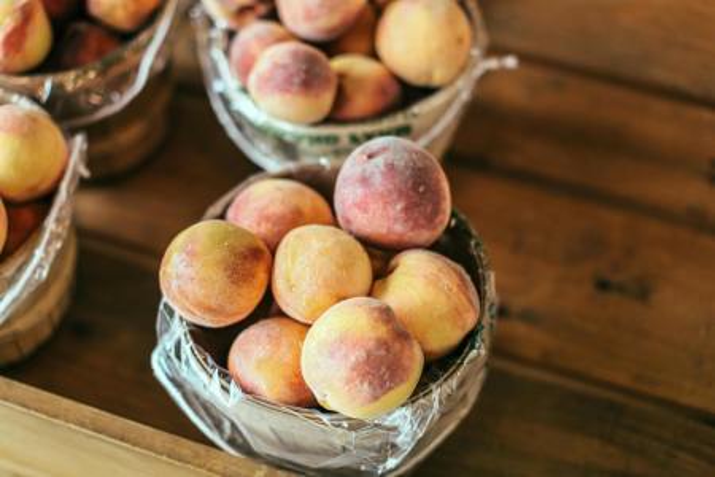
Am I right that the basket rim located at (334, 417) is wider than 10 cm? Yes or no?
Yes.
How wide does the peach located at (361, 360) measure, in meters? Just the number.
0.069
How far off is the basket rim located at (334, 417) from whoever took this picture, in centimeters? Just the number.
84.3
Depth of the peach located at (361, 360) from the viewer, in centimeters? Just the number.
82.2
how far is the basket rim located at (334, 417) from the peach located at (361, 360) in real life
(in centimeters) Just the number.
4.5
